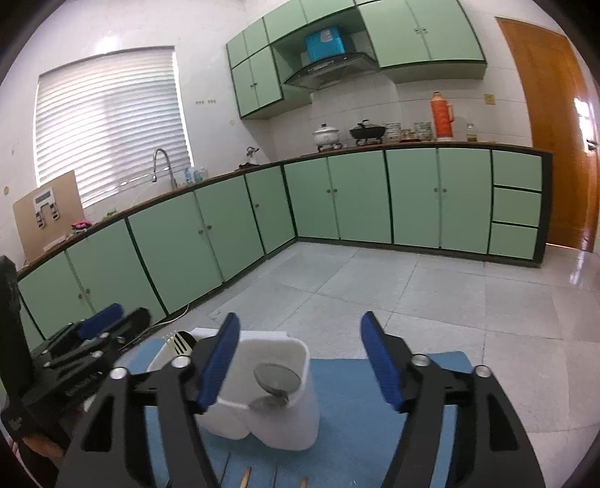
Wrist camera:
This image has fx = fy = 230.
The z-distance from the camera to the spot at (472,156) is 39.2 inches.
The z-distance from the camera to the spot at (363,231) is 69.3 inches.
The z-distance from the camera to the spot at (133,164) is 54.9 inches.
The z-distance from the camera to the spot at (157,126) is 58.0 inches.
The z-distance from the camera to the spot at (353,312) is 44.9 inches.
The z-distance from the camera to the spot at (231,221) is 63.6 inches.
